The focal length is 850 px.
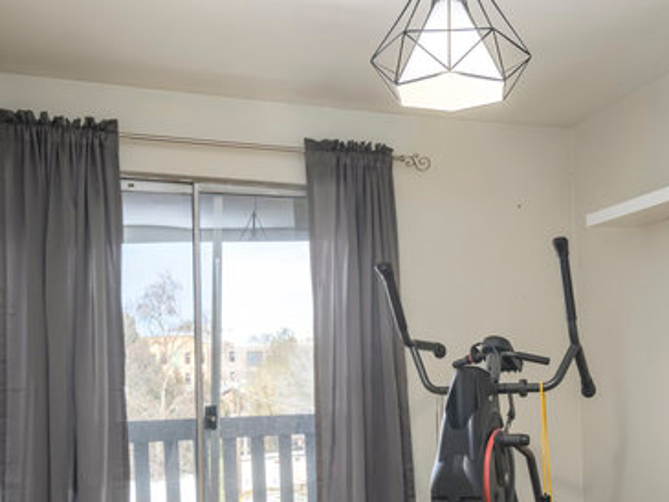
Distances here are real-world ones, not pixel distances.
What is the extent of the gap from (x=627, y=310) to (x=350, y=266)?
1326 millimetres

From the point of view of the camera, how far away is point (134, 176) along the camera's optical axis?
13.0 feet

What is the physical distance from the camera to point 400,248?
4.14 m

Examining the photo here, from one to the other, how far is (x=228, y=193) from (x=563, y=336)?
72.3 inches

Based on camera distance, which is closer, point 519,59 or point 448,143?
point 519,59

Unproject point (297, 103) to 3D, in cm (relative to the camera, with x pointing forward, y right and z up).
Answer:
(413, -15, 68)

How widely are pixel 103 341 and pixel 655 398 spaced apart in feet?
7.89

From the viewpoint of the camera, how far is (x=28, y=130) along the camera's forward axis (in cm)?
373

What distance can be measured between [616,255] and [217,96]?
202cm

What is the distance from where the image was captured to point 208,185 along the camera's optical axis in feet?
13.2

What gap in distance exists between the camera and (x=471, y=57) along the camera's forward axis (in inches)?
82.0

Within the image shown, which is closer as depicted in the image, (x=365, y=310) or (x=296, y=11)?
(x=296, y=11)

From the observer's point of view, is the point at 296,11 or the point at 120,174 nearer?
the point at 296,11

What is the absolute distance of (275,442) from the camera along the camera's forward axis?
3.96m

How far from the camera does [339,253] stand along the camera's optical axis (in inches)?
156

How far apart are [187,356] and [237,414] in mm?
349

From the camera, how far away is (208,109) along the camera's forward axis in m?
4.04

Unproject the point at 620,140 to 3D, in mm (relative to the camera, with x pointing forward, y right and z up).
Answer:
(3982, 1391, 531)

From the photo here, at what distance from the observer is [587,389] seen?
129 inches

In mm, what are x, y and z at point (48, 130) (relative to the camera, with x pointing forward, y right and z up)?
(3758, -1147, 476)

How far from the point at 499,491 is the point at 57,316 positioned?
193 centimetres
